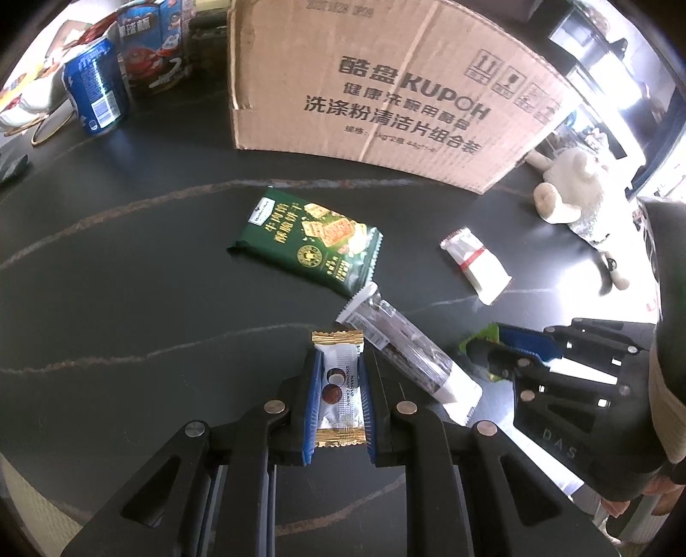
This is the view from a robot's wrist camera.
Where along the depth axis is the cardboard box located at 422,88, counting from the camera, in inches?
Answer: About 4.8in.
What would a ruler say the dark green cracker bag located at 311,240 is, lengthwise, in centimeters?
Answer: About 8.5cm.
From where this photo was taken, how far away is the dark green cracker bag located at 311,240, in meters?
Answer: About 0.157m.
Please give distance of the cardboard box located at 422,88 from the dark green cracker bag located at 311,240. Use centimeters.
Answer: About 12.3cm.
